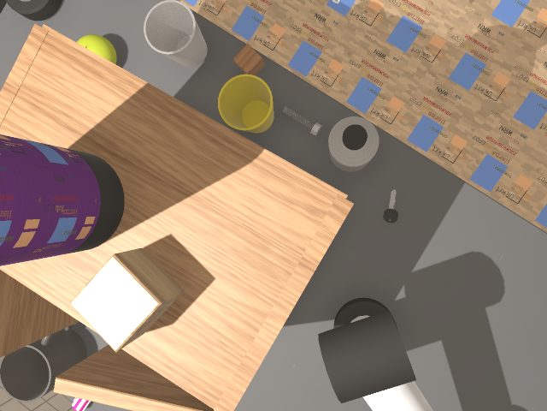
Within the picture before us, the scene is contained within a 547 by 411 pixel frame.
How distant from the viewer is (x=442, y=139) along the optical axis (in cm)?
147.2

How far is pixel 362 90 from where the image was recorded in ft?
4.95

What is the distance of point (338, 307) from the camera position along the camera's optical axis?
67.7 centimetres

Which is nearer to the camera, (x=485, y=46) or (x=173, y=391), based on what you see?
(x=173, y=391)

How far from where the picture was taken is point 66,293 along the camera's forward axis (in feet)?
1.30

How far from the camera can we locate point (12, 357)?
674mm

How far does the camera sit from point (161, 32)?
2.159 ft

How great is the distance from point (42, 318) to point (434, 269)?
551 millimetres

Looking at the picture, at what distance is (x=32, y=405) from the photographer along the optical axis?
78.4cm

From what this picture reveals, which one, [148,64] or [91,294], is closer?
[91,294]

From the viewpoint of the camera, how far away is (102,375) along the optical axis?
41.6 centimetres

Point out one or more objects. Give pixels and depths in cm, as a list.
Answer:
- key (391,211): 66.3 cm
- bolt (303,121): 67.2 cm
- bottle (353,143): 54.1 cm
- block (249,61): 66.3 cm

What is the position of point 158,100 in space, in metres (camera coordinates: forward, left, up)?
(0.384, 0.099, 0.091)

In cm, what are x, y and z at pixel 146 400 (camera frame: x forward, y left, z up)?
(38.6, 11.0, -16.9)

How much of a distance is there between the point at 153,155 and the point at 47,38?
14.5 centimetres

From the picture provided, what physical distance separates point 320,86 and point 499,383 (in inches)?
44.06

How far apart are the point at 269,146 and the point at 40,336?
0.41 metres

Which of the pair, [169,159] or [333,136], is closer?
[169,159]
